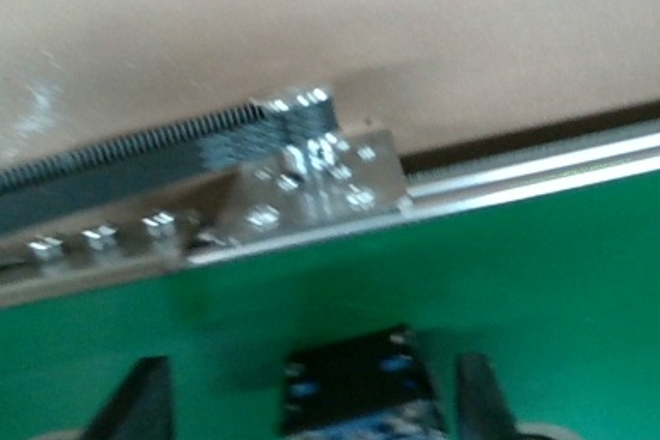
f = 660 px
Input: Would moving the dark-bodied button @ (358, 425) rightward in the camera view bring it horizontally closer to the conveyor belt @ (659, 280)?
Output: yes
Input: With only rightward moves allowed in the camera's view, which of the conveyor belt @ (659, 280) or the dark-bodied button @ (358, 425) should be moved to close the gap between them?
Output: the dark-bodied button
